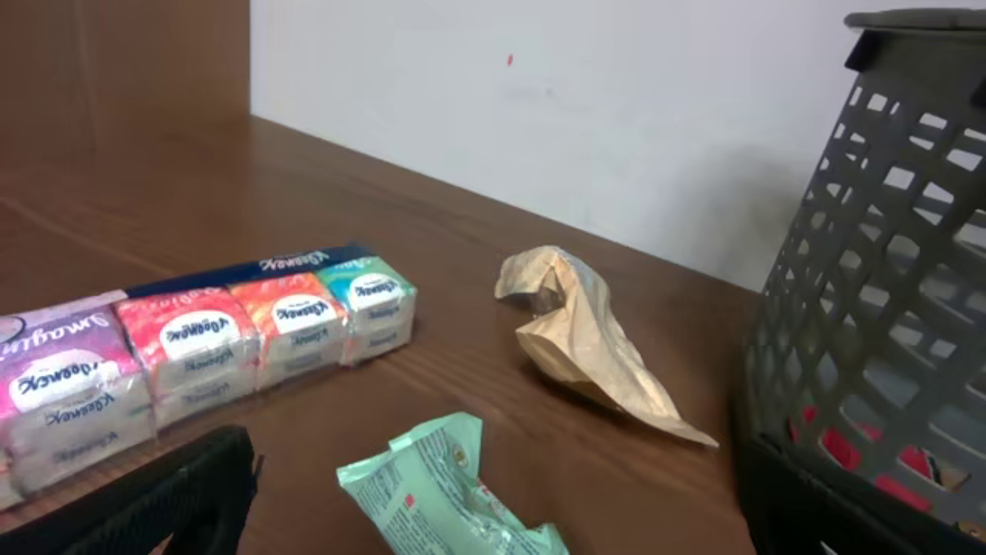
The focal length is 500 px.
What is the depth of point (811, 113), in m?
0.50
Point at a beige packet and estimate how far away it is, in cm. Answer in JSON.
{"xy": [573, 339], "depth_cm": 34.3}
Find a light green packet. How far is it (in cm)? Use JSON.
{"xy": [416, 487], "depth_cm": 23.5}
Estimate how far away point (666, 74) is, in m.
0.53
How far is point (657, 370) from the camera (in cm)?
42.2
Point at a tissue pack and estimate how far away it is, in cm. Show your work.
Position in the image: (296, 313)
Edges: (281, 277), (307, 371)
Apparent span = √((307 − 281)² + (371 − 277)²) = 98 px
Actual span ≈ 6.0 cm
Distance from the camera = focal length × actual span ÷ apparent span = 500 × 6.0 ÷ 98 = 30.6 cm
